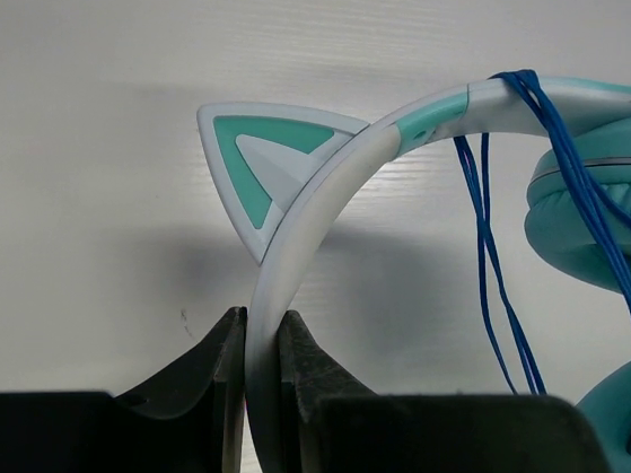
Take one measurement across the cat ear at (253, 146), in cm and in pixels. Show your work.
True span ~ 4.1 cm
Endpoints: (202, 106), (303, 185)
Span in pixels = sqrt((303 - 202)**2 + (185 - 106)**2) = 128 px
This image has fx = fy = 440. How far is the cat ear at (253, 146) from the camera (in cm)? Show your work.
Distance = focal length * true span / span in pixels = 440 * 4.1 / 128 = 14.1 cm
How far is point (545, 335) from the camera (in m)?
0.25
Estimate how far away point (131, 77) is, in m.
0.22
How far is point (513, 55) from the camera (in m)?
0.26
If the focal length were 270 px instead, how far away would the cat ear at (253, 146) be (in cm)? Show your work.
Distance = focal length * true span / span in pixels = 270 * 4.1 / 128 = 8.6 cm
